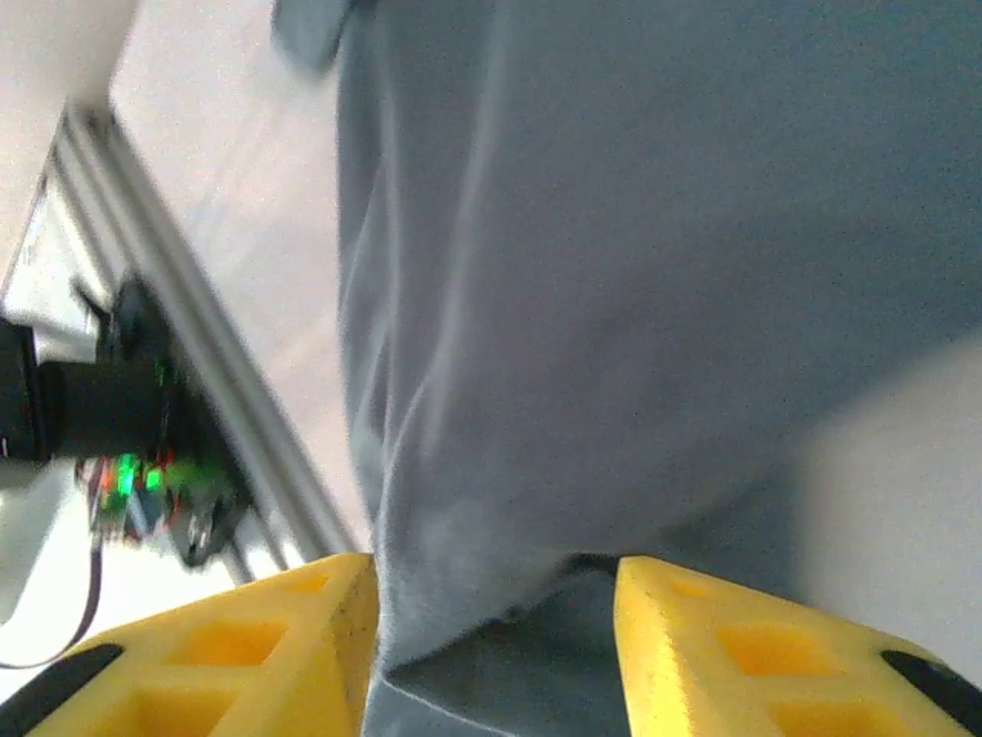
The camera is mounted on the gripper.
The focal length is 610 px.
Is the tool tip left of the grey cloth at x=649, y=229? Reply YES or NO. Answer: YES.
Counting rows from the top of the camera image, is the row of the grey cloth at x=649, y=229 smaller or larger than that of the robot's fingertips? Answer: Smaller.
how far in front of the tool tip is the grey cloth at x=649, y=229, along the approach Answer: ~12.2cm.
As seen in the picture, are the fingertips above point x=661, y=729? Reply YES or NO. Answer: YES.
